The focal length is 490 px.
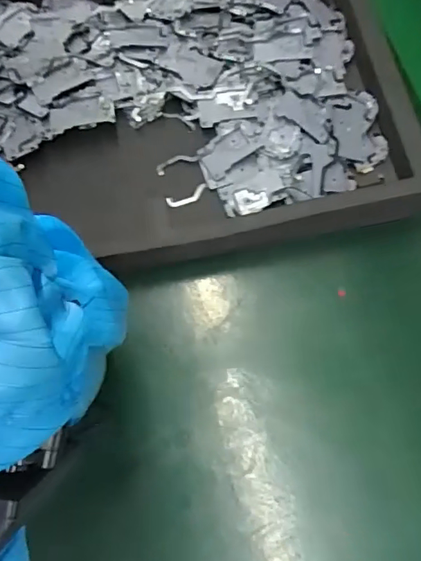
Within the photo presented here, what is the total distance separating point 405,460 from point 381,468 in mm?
18

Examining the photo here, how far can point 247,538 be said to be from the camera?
0.316m

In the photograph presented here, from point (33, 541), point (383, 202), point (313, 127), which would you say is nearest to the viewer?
point (33, 541)

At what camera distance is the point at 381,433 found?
1.120 feet

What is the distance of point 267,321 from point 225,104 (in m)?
0.183

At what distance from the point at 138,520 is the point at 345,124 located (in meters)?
0.335

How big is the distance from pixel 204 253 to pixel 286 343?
9.2 centimetres

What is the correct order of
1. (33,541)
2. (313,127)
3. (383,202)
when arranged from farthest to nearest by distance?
(313,127) → (383,202) → (33,541)

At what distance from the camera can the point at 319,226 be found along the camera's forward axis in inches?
14.69

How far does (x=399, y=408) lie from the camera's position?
0.345 meters

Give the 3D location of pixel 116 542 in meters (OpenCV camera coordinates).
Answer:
(-0.061, 0.173, 0.319)

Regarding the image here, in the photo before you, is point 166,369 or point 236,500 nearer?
point 236,500

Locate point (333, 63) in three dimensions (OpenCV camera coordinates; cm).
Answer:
(10.6, -18.4, 41.8)

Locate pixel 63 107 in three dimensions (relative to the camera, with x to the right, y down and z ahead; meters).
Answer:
(-0.116, -0.137, 0.401)

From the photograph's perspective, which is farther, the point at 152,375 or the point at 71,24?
the point at 71,24

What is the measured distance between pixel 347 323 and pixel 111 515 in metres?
0.213

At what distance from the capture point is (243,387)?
354mm

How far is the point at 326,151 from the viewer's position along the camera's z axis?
1.286 feet

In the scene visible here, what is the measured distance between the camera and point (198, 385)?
0.354m

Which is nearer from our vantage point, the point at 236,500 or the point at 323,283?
the point at 236,500

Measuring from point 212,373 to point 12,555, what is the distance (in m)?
0.235

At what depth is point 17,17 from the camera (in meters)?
0.442

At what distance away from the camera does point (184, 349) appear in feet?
1.191
